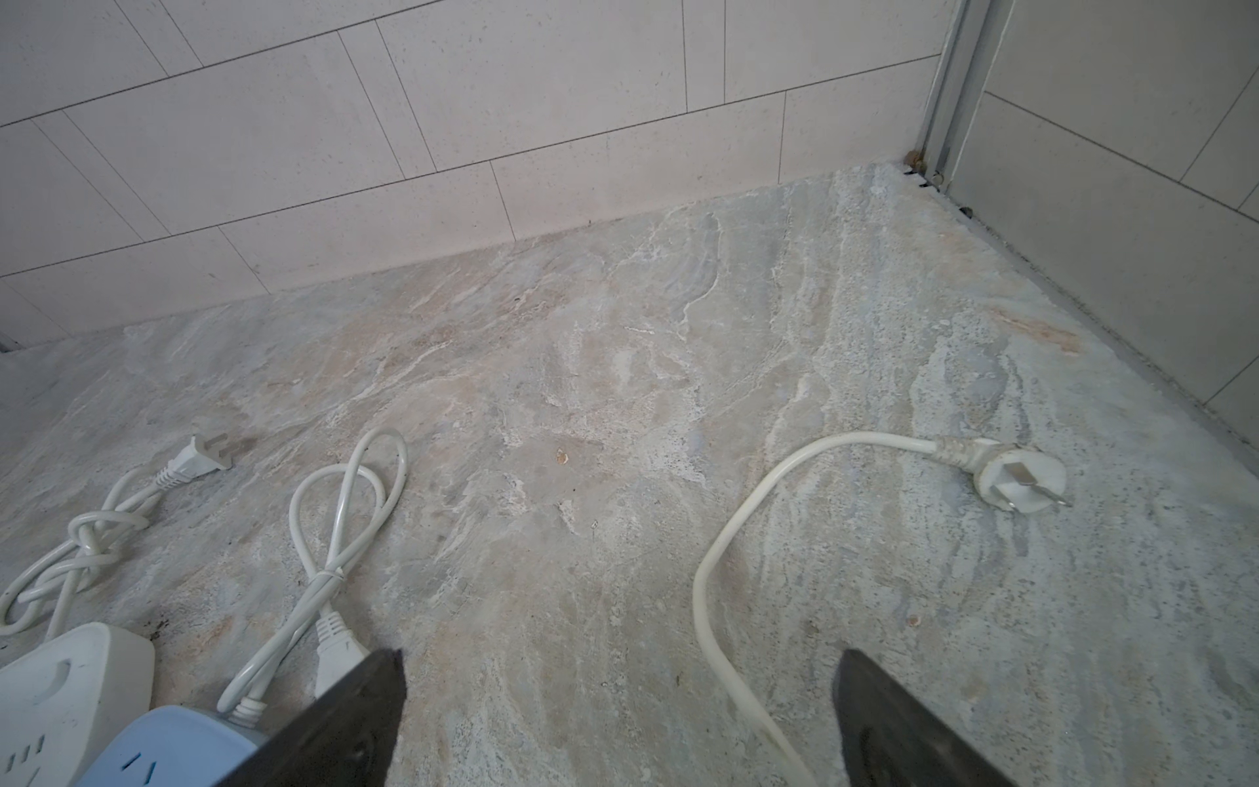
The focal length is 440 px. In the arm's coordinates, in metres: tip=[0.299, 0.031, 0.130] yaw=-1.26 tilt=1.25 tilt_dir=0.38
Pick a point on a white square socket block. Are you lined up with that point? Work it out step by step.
White square socket block: at (102, 662)
Going straight down, the gripper lands at: (662, 774)
Gap right in the picture ≈ -0.285 m
Gap up in the picture ≈ 0.050 m
Picture right, in the arm's axes = (cos(yaw), sin(yaw)) = (cos(-1.26), sin(-1.26)) = (0.306, -0.952)
Picture up, in the arm's axes = (-sin(yaw), cos(yaw)) = (0.952, 0.306)
Move = gap right · picture right + gap up · picture up = -0.285 · (0.306, -0.952) + 0.050 · (0.952, 0.306) = (-0.040, 0.287) m
New position = tip + move = (0.299, 0.031) + (-0.040, 0.287) = (0.259, 0.318) m
Distance to move = √((-0.040)² + 0.287²) = 0.290 m
Lined up (within 0.02 m)? 0.290 ≥ 0.02, so no
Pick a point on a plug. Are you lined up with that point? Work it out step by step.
Plug: at (1020, 477)
Going straight down, the gripper lands at: (662, 774)
Gap right in the picture ≈ 0.179 m
Gap up in the picture ≈ 0.095 m
Picture right, in the arm's axes = (cos(yaw), sin(yaw)) = (cos(-1.26), sin(-1.26)) = (0.306, -0.952)
Picture up, in the arm's axes = (-sin(yaw), cos(yaw)) = (0.952, 0.306)
Move = gap right · picture right + gap up · picture up = 0.179 · (0.306, -0.952) + 0.095 · (0.952, 0.306) = (0.145, -0.141) m
New position = tip + move = (0.299, 0.031) + (0.145, -0.141) = (0.444, -0.110) m
Distance to move = √(0.145² + (-0.141)²) = 0.202 m
Lined up (within 0.02 m)? 0.202 ≥ 0.02, so no
